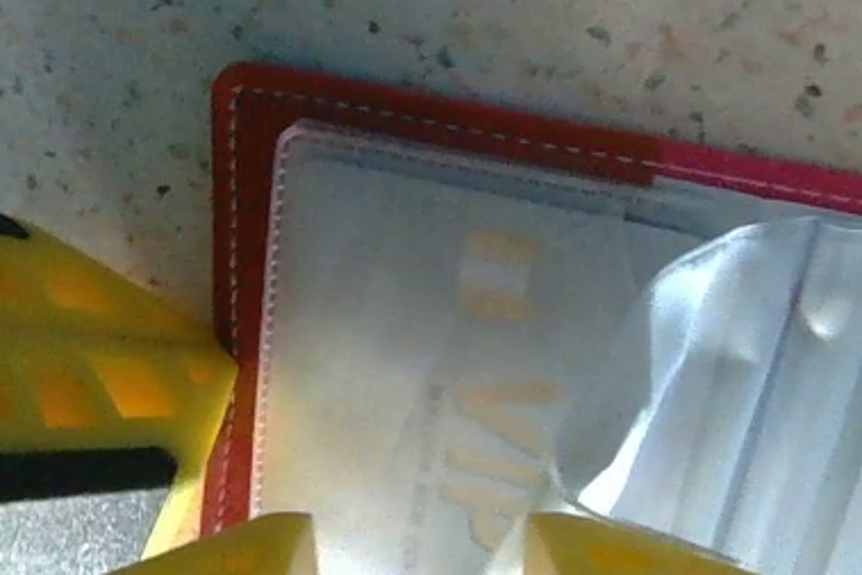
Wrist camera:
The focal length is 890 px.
For someone behind the camera facing the same way, is the crumpled sleeves at pixel (858,355) on their right-hand side?
yes

To slide the crumpled sleeves at pixel (858,355) toward the sleeve at pixel (358,282), which way do I push it, right or left, from the camera's view?
left

